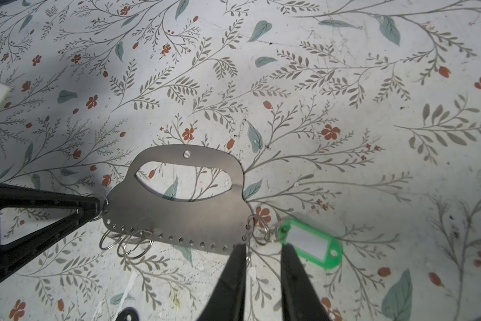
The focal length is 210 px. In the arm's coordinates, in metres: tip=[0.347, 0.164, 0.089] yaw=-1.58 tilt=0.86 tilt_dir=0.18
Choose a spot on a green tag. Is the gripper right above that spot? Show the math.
Green tag: at (312, 244)
Spot straight below the gripper: (282, 242)
Error right in the image ≈ 0.022 m
Error up in the image ≈ -0.001 m
Image right, in the arm's axes = (cos(yaw), sin(yaw)) = (cos(-1.58), sin(-1.58)) = (-0.009, -1.000)
Image up, in the arm's axes = (-sin(yaw), cos(yaw)) = (1.000, -0.009)
Move = error right × image right + error up × image up = 0.022 × (-0.009, -1.000) + (-0.001) × (1.000, -0.009) = (-0.001, -0.022) m
Goal = tip + move = (0.347, 0.164) + (-0.001, -0.022) = (0.346, 0.142) m
Length of the move = √((-0.001)² + (-0.022)²) = 0.022 m
Lined up (within 0.02 m)? 0.022 ≥ 0.02, so no
